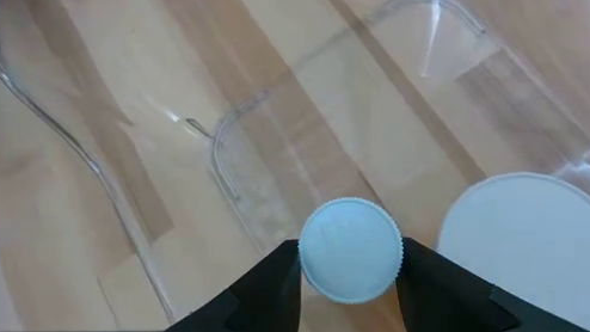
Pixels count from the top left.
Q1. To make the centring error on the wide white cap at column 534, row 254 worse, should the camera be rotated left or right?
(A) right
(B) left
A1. (B) left

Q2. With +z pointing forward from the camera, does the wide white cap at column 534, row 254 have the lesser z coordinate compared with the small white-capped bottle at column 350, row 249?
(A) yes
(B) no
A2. (B) no

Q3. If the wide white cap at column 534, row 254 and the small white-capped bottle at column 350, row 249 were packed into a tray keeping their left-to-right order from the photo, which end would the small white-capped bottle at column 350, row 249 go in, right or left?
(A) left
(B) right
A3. (A) left

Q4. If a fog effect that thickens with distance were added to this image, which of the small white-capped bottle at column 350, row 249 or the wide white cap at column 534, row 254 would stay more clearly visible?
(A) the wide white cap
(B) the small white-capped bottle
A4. (B) the small white-capped bottle

